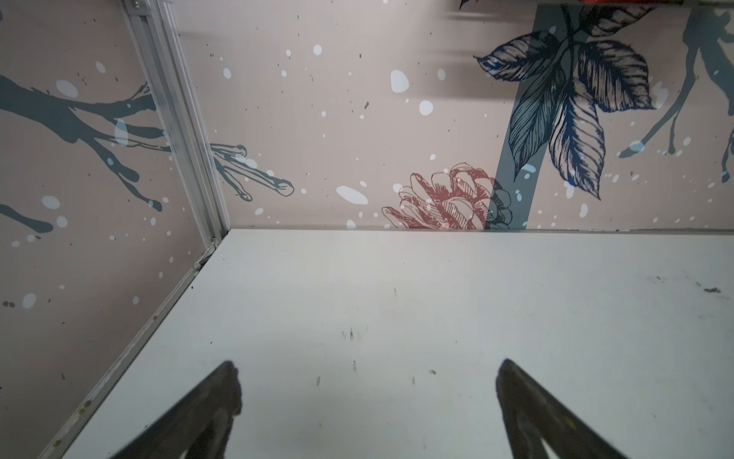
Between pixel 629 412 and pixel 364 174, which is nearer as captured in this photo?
pixel 629 412

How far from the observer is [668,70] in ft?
1.378

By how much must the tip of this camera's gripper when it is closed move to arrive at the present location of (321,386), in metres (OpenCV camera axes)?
(-0.044, 0.103, 0.168)

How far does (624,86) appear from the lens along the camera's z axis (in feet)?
1.416

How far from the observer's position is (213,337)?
0.303 metres

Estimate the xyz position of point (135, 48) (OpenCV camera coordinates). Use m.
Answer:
(-0.312, -0.222, 0.349)

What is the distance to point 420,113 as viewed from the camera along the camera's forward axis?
44.5 centimetres

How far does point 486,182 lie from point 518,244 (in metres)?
0.124

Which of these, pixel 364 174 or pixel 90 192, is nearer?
pixel 90 192

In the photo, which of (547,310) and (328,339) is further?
(547,310)

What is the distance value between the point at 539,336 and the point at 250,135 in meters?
0.513

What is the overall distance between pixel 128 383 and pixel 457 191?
1.754 feet

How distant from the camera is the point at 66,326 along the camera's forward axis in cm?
27.4

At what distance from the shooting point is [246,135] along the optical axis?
0.451 metres

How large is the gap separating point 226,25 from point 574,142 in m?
0.610

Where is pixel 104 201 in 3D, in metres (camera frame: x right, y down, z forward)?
(-0.317, -0.025, 0.313)

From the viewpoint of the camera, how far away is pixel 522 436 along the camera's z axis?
0.265ft

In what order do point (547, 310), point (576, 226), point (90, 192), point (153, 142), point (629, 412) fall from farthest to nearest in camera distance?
point (576, 226) > point (153, 142) > point (547, 310) > point (90, 192) > point (629, 412)

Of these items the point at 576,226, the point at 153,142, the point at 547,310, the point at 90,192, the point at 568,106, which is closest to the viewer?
the point at 90,192

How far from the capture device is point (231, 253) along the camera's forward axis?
0.430 metres

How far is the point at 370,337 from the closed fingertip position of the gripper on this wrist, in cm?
22.8

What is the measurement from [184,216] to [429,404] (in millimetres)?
464

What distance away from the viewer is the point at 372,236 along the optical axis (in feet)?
1.571

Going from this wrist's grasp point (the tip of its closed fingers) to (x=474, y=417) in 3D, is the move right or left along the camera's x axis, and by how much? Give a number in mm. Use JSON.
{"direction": "right", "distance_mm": 104}

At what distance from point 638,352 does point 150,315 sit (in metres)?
0.642

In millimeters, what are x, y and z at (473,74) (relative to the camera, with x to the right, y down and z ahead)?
(176, -228, 420)

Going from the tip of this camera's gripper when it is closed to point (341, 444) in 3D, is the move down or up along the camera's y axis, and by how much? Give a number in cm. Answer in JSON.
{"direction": "down", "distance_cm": 12.8}
